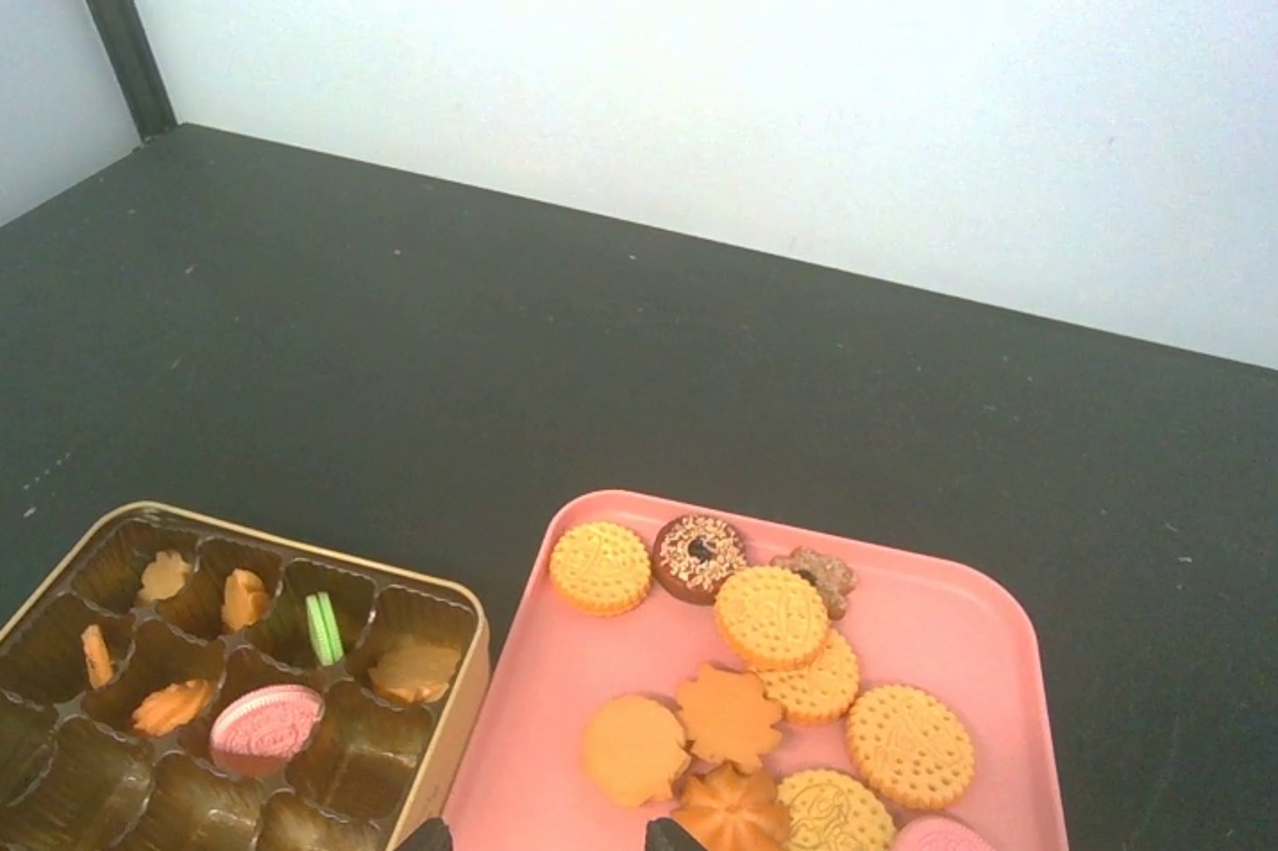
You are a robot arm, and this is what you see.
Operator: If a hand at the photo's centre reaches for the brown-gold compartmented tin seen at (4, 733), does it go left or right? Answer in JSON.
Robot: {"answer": "left"}
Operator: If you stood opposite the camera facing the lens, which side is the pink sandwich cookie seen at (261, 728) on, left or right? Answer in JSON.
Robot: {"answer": "right"}
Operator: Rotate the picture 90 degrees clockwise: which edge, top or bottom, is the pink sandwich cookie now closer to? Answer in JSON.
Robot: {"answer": "top"}
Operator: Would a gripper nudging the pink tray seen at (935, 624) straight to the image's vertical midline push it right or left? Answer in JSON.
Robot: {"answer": "left"}
